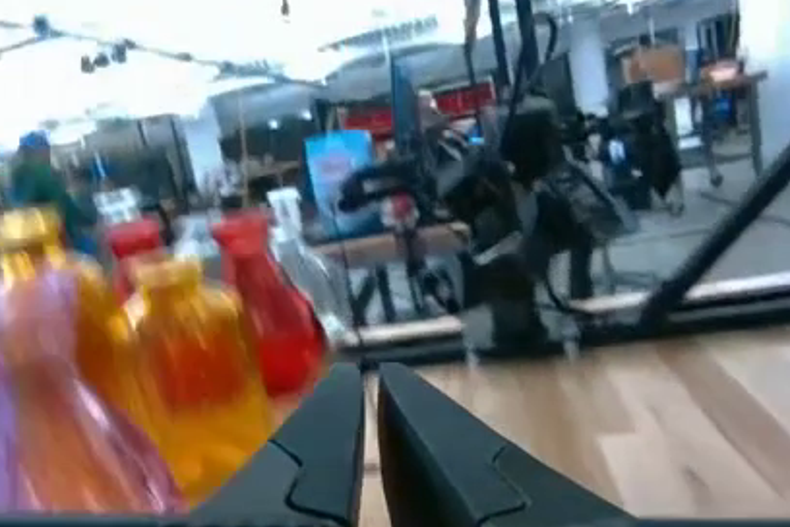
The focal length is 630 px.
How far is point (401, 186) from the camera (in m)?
1.89
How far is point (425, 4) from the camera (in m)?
4.82
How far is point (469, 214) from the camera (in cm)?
58.8
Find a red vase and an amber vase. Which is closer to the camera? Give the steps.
Red vase: pixel (289, 338), depth ~ 36.4 cm
Amber vase: pixel (208, 409), depth ~ 25.6 cm
Compare the depths: 25.6 < 36.4
Answer: amber vase
